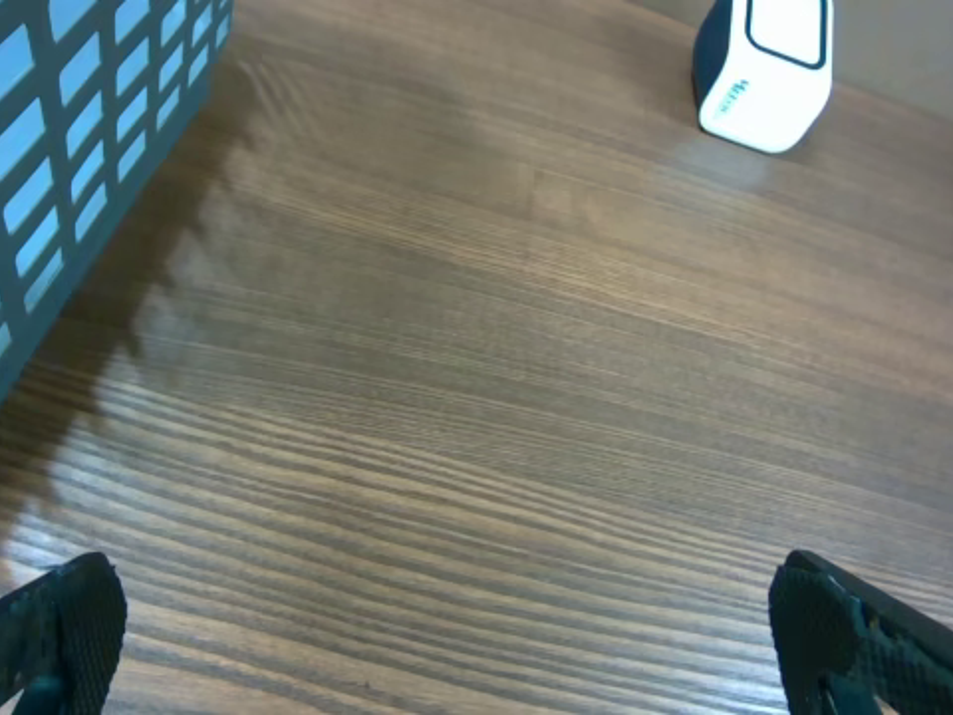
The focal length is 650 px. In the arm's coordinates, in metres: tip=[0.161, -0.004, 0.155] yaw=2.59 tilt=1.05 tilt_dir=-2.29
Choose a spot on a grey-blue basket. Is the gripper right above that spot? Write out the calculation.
Grey-blue basket: pixel (8, 106)
Spot straight below the gripper: (320, 695)
Error right in the image: about -0.113 m
Error up in the image: about 0.127 m
Image right, in the arm's axes = (cos(yaw), sin(yaw)) = (cos(2.59), sin(2.59)) = (-0.852, 0.524)
Image up, in the arm's axes = (-sin(yaw), cos(yaw)) = (-0.524, -0.852)
Move = error right * image right + error up * image up = -0.113 * (-0.852, 0.524) + 0.127 * (-0.524, -0.852) = (0.030, -0.167) m
New position = tip + move = (0.161, -0.004) + (0.030, -0.167) = (0.191, -0.171) m
Length of the move = sqrt(0.030^2 + (-0.167)^2) = 0.170 m
Lined up (within 0.02 m)? 0.170 >= 0.02, so no
